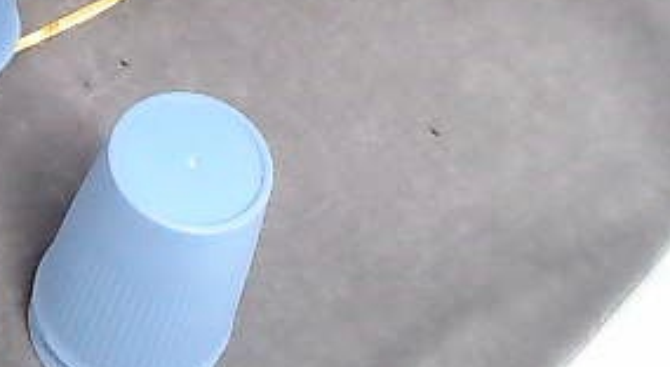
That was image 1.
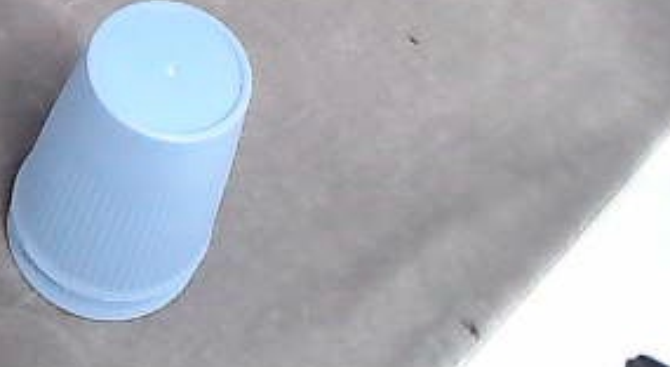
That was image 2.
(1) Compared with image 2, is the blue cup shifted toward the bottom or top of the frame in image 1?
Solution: bottom
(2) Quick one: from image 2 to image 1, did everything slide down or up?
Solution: down
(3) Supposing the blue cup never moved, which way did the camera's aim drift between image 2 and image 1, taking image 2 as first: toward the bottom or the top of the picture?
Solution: the top
